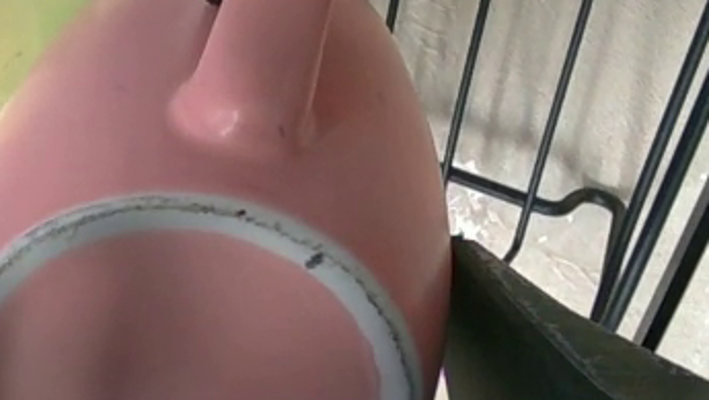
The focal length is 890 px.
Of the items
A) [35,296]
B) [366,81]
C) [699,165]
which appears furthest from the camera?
[699,165]

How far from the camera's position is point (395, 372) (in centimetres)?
10.2

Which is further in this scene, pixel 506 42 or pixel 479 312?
pixel 506 42

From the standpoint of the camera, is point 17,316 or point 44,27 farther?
point 44,27

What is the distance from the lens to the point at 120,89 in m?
0.104

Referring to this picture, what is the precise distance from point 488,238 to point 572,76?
63 millimetres

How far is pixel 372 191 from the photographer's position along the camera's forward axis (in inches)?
4.12

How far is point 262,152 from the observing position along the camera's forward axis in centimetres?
9.5

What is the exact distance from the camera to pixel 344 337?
0.098 m

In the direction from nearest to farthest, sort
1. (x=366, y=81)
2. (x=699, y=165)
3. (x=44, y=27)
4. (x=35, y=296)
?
(x=35, y=296) → (x=366, y=81) → (x=44, y=27) → (x=699, y=165)

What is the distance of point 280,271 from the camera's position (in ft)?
0.307

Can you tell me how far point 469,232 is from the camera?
12.03 inches

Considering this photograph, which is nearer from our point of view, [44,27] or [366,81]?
[366,81]

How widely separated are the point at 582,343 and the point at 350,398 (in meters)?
0.026

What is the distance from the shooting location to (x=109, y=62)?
0.108 m

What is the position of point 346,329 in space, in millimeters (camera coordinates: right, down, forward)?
(-1, 14, 97)

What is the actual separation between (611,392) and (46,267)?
0.057 metres

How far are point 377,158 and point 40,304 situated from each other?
1.66 inches

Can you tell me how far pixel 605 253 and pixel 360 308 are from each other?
204 millimetres

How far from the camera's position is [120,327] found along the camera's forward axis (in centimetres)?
9.4

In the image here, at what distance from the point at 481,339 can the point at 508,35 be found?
0.549 ft

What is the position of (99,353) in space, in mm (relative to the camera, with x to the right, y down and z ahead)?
(-28, 17, 96)

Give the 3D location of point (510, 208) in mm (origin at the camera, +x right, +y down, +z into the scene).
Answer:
(49, 2, 296)
